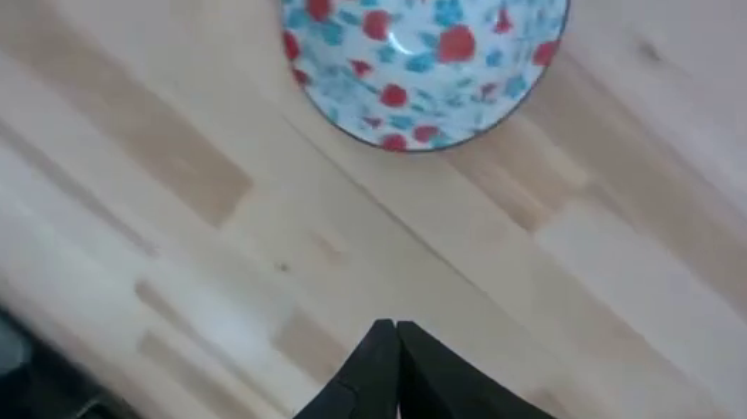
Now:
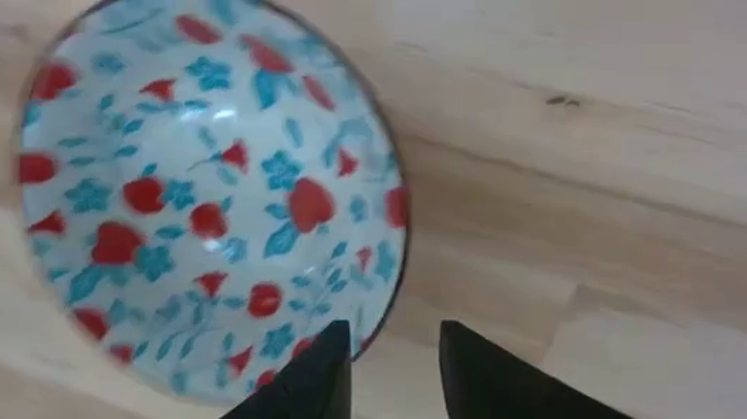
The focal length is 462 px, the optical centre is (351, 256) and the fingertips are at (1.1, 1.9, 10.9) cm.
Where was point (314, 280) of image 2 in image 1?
[436, 97]
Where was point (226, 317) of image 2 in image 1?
[365, 95]
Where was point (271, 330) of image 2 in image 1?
[395, 115]
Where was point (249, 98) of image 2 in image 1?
out of view
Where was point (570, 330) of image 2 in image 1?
[572, 209]
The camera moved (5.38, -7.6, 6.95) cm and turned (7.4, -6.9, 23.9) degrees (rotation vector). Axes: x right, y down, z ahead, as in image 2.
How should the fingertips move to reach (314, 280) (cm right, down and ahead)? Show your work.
Match in image 1: (436, 97)
Lens distortion: small
Corrected for the turn = (436, 97) rotated by (-7.4, 6.9, -23.9) degrees = (430, 126)
Shift in y = 126 - 280 = -154 px
Pixels from centre = 126 - 256 = -130 px
Depth = (focal length × move down - pixels from centre × move ahead) / shift = (462 × (-7.6) - (-130) × 6.95) / (-154) = (-3511.2 - (-903.5)) / (-154) = -2607.7 / (-154) = 16.9 cm
Right of the camera = (x - centre x) × depth / focal length = (314 - 351) × 16.9 / 462 = -1.4 cm
Down from the camera = (y - centre y) × depth / focal length = (280 - 256) × 16.9 / 462 = 0.9 cm
From the fingertips = (right, down, depth) - fingertips = (-1.4, 0.9, 16.9) - (1.1, 1.9, 10.9) = (-2.5, -1.0, 6.0) cm
Between the fingers? no
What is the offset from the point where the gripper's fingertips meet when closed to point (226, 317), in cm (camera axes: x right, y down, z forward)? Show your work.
Match in image 1: (365, 95)
Lens distortion: small
Corrected for the turn = (365, 95) rotated by (-7.4, 6.9, -23.9) degrees = (366, 154)
Shift in y = 154 - 317 = -163 px
Pixels from centre = 154 - 256 = -102 px
Depth = (focal length × move down - pixels from centre × move ahead) / shift = (462 × (-7.6) - (-102) × 6.95) / (-163) = (-3511.2 - (-708.9)) / (-163) = -2802.3 / (-163) = 17.2 cm
Right of the camera = (x - centre x) × depth / focal length = (226 - 351) × 17.2 / 462 = -4.7 cm
Down from the camera = (y - centre y) × depth / focal length = (317 - 256) × 17.2 / 462 = 2.3 cm
From the fingertips = (right, down, depth) - fingertips = (-4.7, 2.3, 17.2) - (1.1, 1.9, 10.9) = (-5.8, 0.4, 6.3) cm
Between the fingers? no
